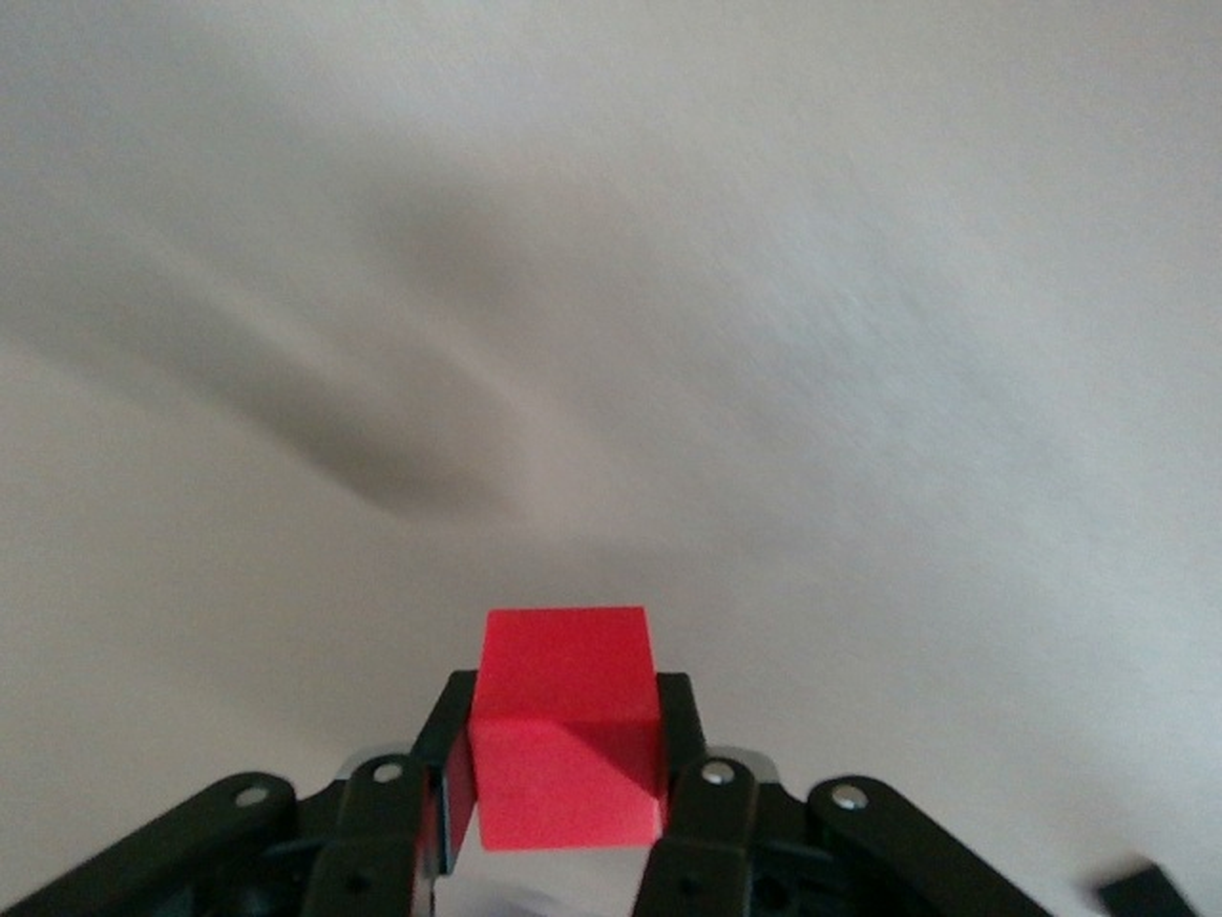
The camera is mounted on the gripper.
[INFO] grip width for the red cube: 3.5 centimetres.
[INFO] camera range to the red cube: 13.7 centimetres.
